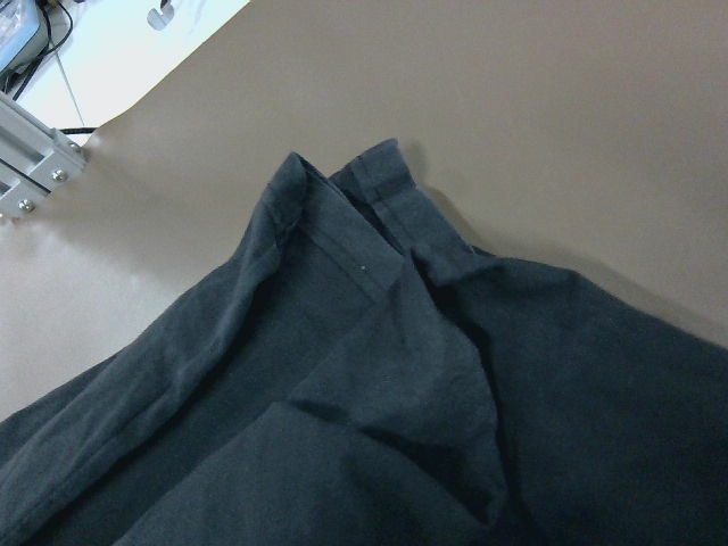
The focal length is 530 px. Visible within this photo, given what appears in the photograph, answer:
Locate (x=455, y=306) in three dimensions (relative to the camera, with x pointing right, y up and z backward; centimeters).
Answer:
(3.4, -1.3, -19.9)

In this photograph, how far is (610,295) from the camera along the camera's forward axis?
177 mm

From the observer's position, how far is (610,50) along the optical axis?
0.224 m

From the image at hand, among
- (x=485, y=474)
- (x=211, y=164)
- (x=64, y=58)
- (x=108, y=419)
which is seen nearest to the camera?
(x=485, y=474)

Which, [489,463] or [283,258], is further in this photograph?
[283,258]

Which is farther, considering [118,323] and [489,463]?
[118,323]

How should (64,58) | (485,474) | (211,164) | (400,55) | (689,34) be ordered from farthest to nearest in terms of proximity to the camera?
(64,58)
(211,164)
(400,55)
(689,34)
(485,474)

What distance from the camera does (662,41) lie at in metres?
0.214

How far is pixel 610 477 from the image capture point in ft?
0.507

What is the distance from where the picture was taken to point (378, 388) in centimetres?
19.3

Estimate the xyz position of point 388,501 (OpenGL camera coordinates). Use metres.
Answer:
(0.008, -0.075, -0.173)

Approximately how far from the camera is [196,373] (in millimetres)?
230

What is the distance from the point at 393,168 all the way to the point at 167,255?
0.140 meters

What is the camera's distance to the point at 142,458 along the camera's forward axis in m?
0.226

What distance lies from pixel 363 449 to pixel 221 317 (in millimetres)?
96

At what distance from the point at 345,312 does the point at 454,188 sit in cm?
7.1

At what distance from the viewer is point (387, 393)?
0.622ft

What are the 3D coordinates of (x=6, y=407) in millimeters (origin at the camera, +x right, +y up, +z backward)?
(-204, -78, -298)

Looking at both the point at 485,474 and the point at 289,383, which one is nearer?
the point at 485,474

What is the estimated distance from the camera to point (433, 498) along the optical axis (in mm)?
170

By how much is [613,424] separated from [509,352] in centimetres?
3.9

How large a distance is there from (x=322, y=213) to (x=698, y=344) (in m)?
0.156

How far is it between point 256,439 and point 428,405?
68mm
